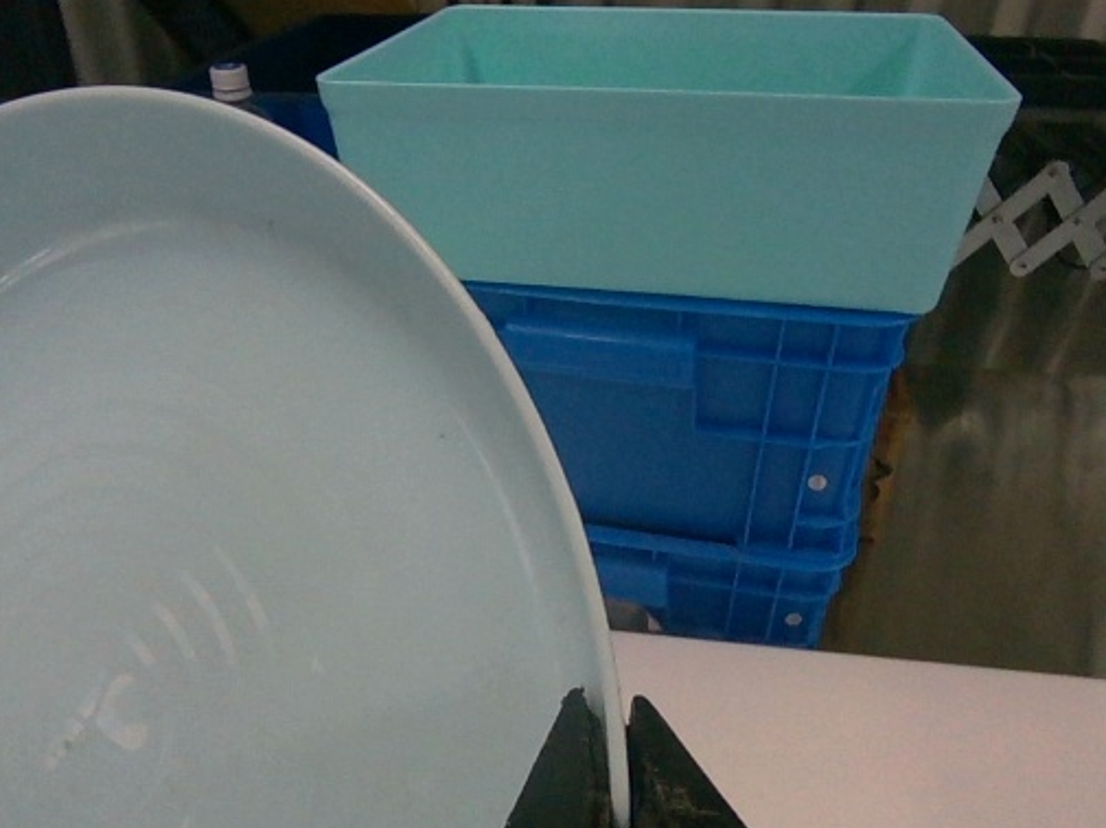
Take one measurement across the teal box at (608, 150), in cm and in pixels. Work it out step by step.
Real size ≈ 30.9 cm
Edges: (335, 138), (987, 167)
Size in the image = √((987 − 335)² + (167 − 138)²) = 653 px
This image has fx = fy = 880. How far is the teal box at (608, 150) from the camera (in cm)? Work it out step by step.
Distance = focal length × real size / size in the image = 880 × 30.9 / 653 = 41.6 cm
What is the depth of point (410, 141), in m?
0.435
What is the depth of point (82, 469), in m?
0.138
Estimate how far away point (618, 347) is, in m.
0.471
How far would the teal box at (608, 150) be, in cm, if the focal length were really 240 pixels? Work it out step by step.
Distance = focal length × real size / size in the image = 240 × 30.9 / 653 = 11.4 cm
